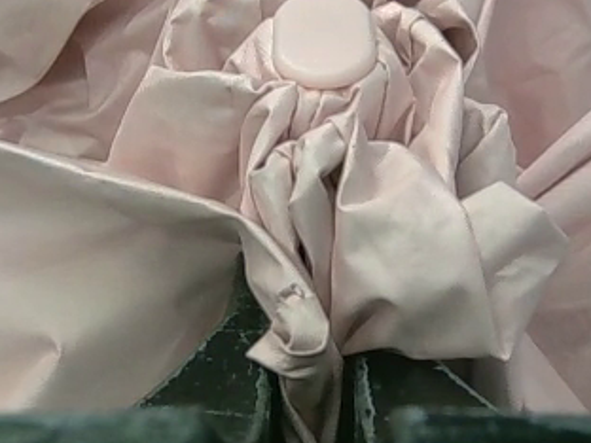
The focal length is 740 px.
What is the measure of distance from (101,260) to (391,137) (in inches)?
2.00

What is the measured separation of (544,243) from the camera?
0.088 meters

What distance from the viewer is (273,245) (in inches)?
3.62

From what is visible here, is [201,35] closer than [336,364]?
No

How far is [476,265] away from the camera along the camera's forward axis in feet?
0.276

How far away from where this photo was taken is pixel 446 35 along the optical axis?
11.7 centimetres

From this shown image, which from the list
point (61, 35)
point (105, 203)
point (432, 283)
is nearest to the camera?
point (432, 283)

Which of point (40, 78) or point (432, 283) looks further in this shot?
point (40, 78)

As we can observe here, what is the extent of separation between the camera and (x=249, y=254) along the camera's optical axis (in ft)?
0.311

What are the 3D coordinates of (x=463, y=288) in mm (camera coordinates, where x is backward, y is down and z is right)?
(-84, 8, 19)

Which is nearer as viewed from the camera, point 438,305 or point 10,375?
point 438,305

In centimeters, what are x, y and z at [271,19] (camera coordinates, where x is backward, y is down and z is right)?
(-11.0, -3.0, -0.3)

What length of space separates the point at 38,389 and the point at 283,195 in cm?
5.9

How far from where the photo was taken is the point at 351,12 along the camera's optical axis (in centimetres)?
10.7

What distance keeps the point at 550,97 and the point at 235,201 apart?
7.9 cm

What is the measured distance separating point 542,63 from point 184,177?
8.2 cm

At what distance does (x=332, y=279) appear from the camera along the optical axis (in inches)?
3.53

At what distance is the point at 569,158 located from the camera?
14.1cm

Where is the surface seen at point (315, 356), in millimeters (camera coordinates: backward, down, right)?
(-87, 16, 2)

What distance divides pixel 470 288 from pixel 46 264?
0.245ft

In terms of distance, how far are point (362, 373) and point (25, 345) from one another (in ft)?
0.216

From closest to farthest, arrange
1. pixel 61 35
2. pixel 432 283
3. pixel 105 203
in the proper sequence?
pixel 432 283 < pixel 105 203 < pixel 61 35

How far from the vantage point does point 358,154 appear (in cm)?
9.2
